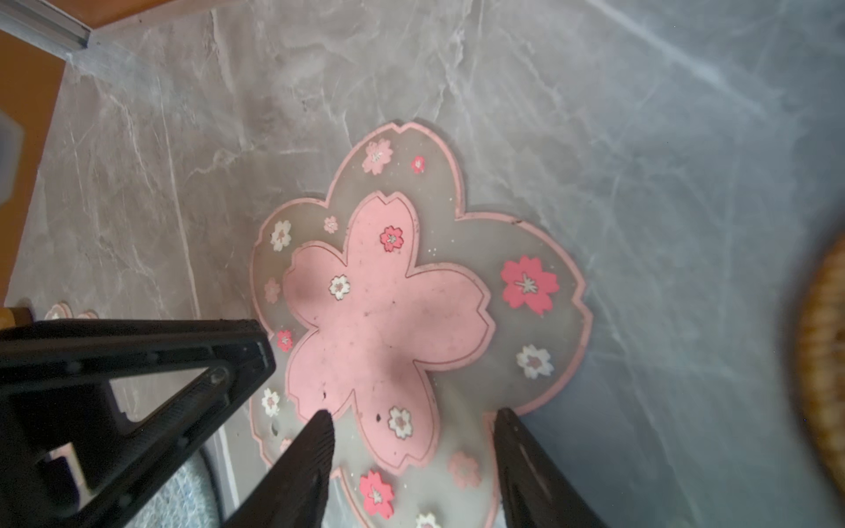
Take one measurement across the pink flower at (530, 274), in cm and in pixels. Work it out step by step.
True span ≈ 1.4 cm
Edge pixels: (524, 302), (535, 258)
Span in the image = √((535 - 524)² + (302 - 258)²) = 45 px
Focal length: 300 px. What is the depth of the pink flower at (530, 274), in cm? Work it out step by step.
Distance from the camera = focal length × true span / span in the image = 300 × 1.4 / 45 = 9.3 cm
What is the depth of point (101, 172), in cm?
26.6
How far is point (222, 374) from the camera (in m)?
0.098
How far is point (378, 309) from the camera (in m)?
0.121
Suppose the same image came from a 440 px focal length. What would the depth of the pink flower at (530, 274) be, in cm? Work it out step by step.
Distance from the camera = focal length × true span / span in the image = 440 × 1.4 / 45 = 13.7 cm
